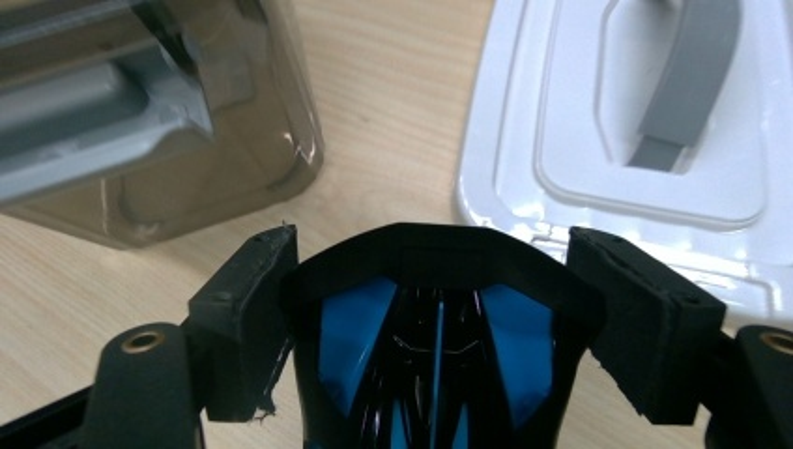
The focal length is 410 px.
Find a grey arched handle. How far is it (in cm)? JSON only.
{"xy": [700, 58], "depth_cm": 16.9}
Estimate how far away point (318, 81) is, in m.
0.244
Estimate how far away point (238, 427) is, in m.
0.170
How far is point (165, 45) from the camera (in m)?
0.099
